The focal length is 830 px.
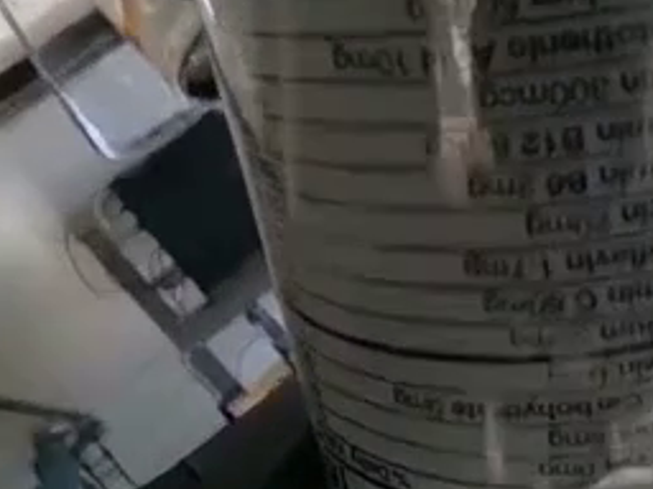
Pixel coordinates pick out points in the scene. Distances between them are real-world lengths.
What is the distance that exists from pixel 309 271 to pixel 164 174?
271.5 centimetres

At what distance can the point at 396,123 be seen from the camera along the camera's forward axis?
0.061m

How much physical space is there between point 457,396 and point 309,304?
0.053 feet

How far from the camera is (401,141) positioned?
61mm

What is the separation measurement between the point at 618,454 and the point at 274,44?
4.3 centimetres

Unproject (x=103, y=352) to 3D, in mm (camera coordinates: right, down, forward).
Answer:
(-930, 469, 3836)

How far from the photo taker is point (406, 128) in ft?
0.199

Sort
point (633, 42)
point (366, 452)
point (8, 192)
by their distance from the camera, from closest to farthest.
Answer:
1. point (633, 42)
2. point (366, 452)
3. point (8, 192)

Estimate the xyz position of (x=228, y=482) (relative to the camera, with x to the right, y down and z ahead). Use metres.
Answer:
(-0.008, 0.020, 0.074)

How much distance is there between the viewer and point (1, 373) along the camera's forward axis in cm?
363.2

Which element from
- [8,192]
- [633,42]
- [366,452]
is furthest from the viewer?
[8,192]

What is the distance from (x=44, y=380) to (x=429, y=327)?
13.221ft

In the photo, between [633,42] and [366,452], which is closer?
[633,42]

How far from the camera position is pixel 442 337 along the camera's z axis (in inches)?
2.57

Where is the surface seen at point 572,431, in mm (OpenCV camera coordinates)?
(20, 15, 64)

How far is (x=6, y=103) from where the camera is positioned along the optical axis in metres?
0.507

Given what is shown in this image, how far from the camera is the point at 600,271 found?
6.0 centimetres

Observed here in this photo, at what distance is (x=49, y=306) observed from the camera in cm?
341.9

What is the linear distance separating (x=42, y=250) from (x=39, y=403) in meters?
1.169

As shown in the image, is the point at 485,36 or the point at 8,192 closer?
the point at 485,36

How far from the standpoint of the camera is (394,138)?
0.202ft

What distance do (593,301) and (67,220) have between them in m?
3.057

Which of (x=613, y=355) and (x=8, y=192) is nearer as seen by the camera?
(x=613, y=355)
